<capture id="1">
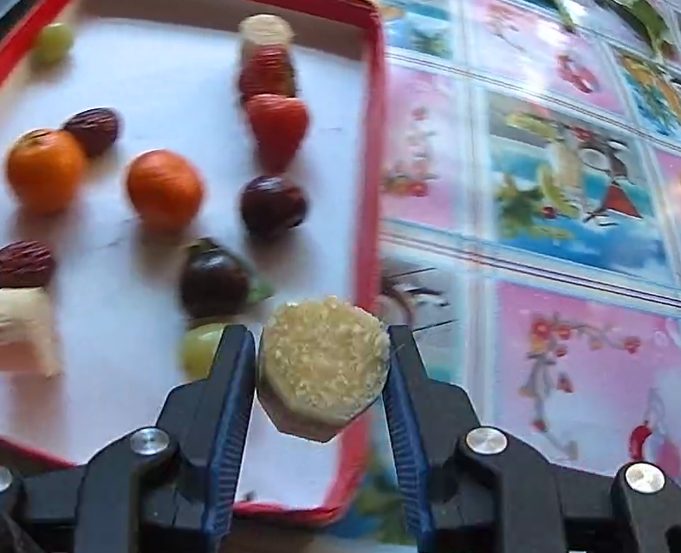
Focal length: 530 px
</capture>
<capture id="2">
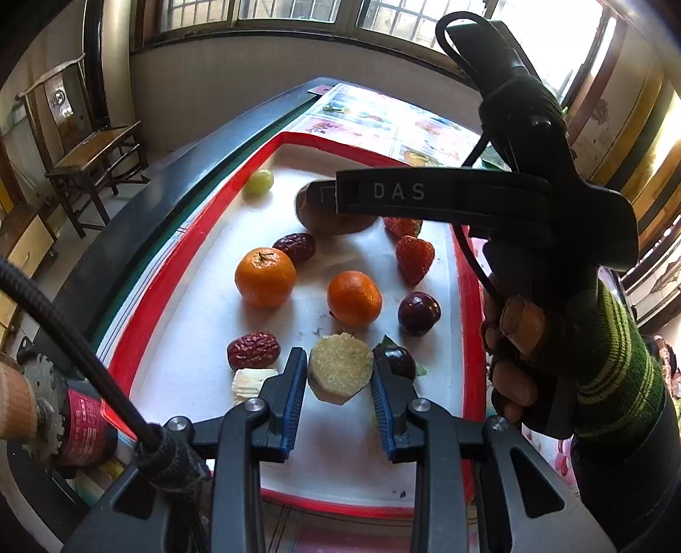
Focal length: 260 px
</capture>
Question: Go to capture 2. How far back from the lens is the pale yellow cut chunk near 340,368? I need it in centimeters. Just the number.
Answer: 11.7

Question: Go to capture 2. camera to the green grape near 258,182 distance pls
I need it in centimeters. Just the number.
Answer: 20.4

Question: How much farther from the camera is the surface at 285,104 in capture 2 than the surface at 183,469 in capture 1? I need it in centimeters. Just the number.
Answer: 27.3

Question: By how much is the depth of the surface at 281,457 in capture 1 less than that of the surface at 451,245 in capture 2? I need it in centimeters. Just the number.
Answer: 4.6

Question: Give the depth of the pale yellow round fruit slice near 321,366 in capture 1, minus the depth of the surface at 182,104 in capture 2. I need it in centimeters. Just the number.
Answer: -95.9

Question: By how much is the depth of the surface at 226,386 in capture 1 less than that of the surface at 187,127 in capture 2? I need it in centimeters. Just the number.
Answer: 110.9

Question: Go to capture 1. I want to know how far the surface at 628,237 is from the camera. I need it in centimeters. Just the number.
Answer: 28.2

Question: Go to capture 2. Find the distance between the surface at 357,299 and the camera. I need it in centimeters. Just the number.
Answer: 14.5

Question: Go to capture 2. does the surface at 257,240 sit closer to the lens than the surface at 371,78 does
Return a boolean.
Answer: true

